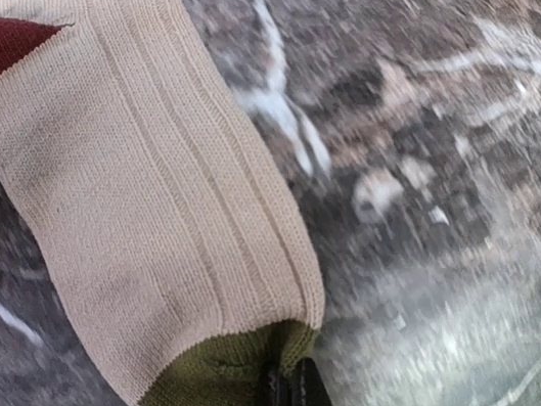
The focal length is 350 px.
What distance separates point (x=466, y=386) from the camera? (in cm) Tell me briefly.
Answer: From where the picture was taken, point (x=466, y=386) is about 9.9 centimeters away.
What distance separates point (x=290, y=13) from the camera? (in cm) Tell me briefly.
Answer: From where the picture was taken, point (x=290, y=13) is about 10.5 centimeters away.
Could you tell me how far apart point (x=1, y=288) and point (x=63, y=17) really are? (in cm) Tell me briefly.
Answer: The actual distance between point (x=1, y=288) and point (x=63, y=17) is close to 10.1 centimeters.
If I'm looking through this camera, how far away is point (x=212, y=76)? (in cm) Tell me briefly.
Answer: From where the picture was taken, point (x=212, y=76) is about 10.1 centimeters away.
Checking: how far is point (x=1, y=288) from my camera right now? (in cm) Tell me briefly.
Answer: From the viewpoint of this photo, point (x=1, y=288) is 10.0 centimeters away.
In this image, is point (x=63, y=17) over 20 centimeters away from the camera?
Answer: no
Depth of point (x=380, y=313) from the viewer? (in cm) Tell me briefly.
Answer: Point (x=380, y=313) appears at a camera distance of 10.0 centimeters.
